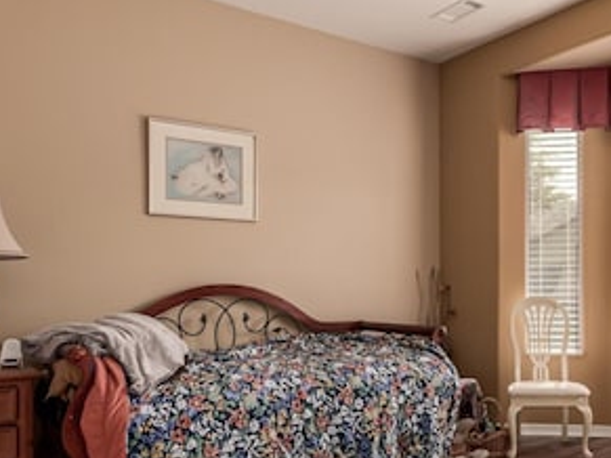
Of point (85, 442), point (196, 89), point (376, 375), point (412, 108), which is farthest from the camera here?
point (412, 108)

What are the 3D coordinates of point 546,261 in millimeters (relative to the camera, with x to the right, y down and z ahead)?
(1619, 212, 3893)

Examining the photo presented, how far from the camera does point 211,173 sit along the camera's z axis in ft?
12.2

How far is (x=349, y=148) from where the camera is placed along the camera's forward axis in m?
4.20

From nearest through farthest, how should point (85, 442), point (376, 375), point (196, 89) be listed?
1. point (85, 442)
2. point (376, 375)
3. point (196, 89)

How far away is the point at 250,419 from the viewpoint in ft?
8.32

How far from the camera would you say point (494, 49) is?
13.5 ft

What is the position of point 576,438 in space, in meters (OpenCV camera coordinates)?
(1.75, 1.34, 3.59)

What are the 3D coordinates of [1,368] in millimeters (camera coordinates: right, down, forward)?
(-1216, 592, 2738)

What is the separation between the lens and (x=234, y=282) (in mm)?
3748

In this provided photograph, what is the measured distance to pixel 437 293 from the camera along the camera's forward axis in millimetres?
4329

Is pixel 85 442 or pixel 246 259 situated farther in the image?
pixel 246 259

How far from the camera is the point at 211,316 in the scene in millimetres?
3660

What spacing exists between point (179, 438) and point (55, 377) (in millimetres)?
574

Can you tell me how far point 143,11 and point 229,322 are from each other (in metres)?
1.73

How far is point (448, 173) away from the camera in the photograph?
14.5ft

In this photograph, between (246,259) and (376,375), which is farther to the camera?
(246,259)

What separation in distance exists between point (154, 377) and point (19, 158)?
1.37 meters

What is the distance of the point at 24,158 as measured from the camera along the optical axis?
330cm

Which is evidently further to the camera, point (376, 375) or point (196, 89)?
point (196, 89)

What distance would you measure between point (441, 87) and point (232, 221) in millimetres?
1905

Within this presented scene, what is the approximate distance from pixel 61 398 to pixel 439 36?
3070mm

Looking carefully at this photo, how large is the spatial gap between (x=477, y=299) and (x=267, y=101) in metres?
1.83
